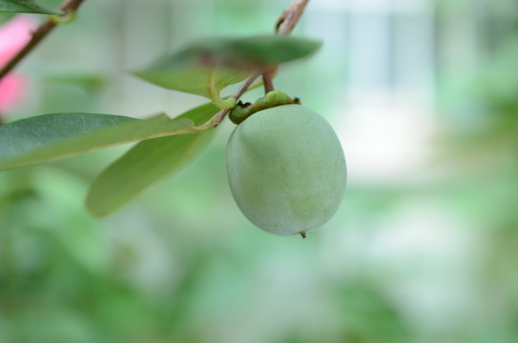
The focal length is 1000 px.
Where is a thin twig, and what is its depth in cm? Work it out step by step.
Location: (236, 96)
Edges: (213, 126), (258, 71)
Span in the image = √((258 − 213)² + (126 − 71)²) = 71 px
True span ≈ 2.2 cm
Distance = focal length × true span / span in the image = 1000 × 2.2 / 71 = 31.0 cm
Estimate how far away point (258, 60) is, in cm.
24.3
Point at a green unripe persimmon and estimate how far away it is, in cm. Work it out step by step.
Location: (286, 170)
Edges: (270, 108), (303, 234)
Span in the image = √((303 − 270)² + (234 − 108)²) = 130 px
True span ≈ 4.1 cm
Distance = focal length × true span / span in the image = 1000 × 4.1 / 130 = 31.5 cm
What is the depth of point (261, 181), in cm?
30.9
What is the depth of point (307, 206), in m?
0.31
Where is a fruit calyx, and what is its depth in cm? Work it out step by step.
Location: (260, 105)
Edges: (229, 115), (298, 98)
Span in the image = √((298 − 229)² + (115 − 98)²) = 71 px
True span ≈ 2.3 cm
Distance = focal length × true span / span in the image = 1000 × 2.3 / 71 = 32.4 cm
